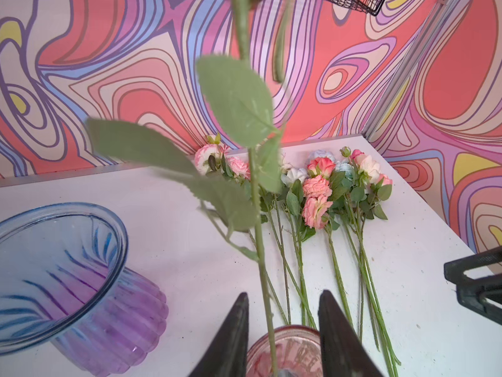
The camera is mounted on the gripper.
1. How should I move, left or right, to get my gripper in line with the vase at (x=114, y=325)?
left
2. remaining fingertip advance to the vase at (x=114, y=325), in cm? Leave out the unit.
6.9
